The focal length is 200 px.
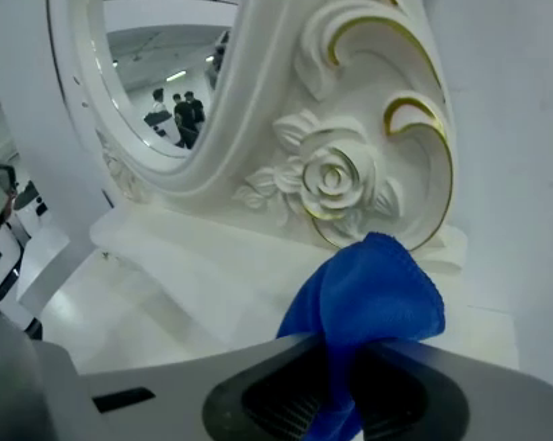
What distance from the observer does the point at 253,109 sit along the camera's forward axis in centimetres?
15.2

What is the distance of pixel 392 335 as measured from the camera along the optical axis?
0.078 meters

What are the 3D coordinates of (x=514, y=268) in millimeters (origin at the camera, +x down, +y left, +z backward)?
(38, -198, -93)

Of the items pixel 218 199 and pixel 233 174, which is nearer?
pixel 233 174

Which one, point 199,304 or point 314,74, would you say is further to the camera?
point 199,304

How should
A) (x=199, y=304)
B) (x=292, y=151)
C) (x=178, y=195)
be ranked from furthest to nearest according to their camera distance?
(x=178, y=195), (x=199, y=304), (x=292, y=151)

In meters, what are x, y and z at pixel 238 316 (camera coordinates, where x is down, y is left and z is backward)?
(0.089, 0.039, -0.184)

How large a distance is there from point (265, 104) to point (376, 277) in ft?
0.461

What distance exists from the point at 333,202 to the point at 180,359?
0.973ft

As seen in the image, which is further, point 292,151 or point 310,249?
point 310,249

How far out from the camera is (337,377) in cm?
8.5

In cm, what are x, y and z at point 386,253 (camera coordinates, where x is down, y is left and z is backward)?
(1.8, -6.0, -9.8)

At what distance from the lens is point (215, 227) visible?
0.311m

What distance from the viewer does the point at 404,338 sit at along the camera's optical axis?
0.076m

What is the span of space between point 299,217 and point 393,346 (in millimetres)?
149

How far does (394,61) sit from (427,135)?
0.152 feet

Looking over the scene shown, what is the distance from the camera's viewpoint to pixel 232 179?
8.79 inches

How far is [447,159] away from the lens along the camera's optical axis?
9.0 centimetres

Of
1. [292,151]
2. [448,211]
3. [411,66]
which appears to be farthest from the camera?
[292,151]

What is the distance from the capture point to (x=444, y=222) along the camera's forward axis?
0.362 feet

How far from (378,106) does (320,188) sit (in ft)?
0.225

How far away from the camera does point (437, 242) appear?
12.2 cm
